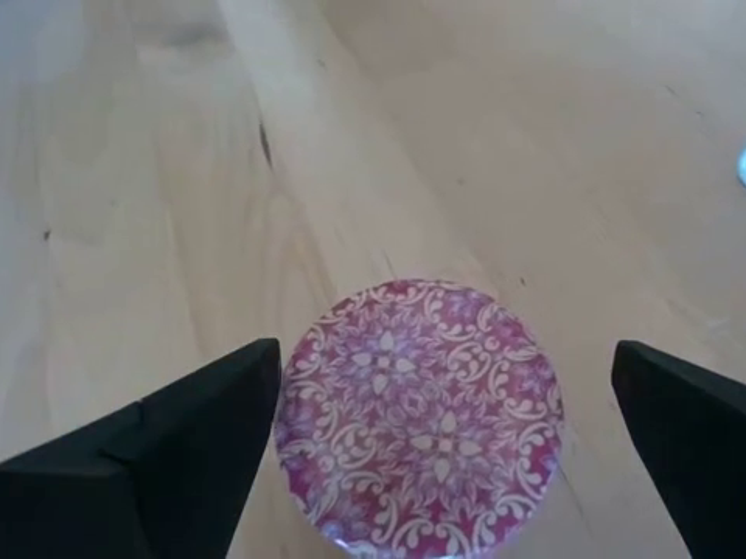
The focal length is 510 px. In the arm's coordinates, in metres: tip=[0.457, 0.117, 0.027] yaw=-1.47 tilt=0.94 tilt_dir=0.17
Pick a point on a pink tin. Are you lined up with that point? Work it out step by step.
Pink tin: at (420, 412)
Going straight down, the gripper lands at: (454, 364)
Error right in the picture ~ -0.007 m
Error up in the picture ~ -0.010 m
Picture right, in the arm's axes = (cos(yaw), sin(yaw)) = (cos(-1.47), sin(-1.47)) = (0.101, -0.995)
Picture up, in the arm's axes = (-sin(yaw), cos(yaw)) = (0.995, 0.101)
Move = error right * picture right + error up * picture up = -0.007 * (0.101, -0.995) + (-0.010) * (0.995, 0.101) = (-0.011, 0.006) m
New position = tip + move = (0.457, 0.117) + (-0.011, 0.006) = (0.446, 0.123) m
Length of the move = sqrt((-0.011)**2 + 0.006**2) = 0.013 m
Lined up (within 0.02 m)? 0.013 < 0.02, so yes
